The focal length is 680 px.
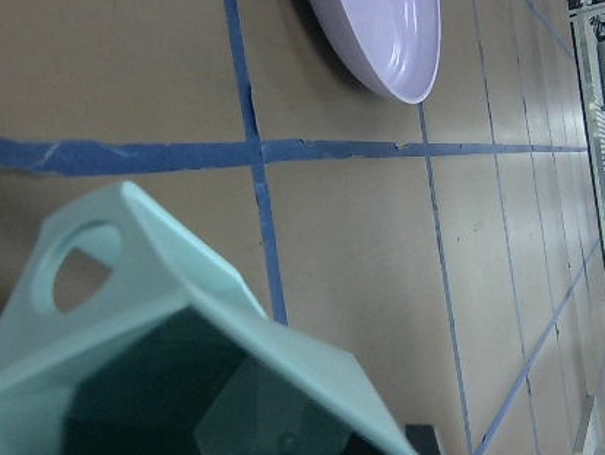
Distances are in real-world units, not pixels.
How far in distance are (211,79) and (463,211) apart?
35.7cm

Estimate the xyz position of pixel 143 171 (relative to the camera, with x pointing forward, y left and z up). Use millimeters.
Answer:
(224, 52, 18)

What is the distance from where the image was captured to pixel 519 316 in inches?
28.59

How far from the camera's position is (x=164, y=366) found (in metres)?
0.165

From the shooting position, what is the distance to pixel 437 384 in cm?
46.0

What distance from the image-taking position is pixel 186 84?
25.0 centimetres

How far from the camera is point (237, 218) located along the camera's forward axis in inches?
10.58

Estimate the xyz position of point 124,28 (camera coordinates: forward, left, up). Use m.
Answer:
(0.224, 0.058, 0.065)

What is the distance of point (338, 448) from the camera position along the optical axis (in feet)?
0.628

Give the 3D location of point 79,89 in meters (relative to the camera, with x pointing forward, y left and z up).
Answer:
(0.204, 0.066, 0.041)

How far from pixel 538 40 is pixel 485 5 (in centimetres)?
41.7

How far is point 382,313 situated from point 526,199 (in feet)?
1.768

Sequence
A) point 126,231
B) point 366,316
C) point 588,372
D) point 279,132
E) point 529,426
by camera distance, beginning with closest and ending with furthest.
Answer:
point 126,231 < point 279,132 < point 366,316 < point 529,426 < point 588,372

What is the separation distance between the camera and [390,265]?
16.10 inches

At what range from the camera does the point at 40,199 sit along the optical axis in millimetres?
186

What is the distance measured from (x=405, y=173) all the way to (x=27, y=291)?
0.338m

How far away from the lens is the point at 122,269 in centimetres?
13.6

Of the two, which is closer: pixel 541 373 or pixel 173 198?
pixel 173 198

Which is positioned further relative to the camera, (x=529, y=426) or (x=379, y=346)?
(x=529, y=426)

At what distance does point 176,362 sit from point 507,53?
2.588 feet

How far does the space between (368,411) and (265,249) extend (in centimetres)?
15.1

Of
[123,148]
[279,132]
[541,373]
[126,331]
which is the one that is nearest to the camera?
[126,331]

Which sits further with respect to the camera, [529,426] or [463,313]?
[529,426]
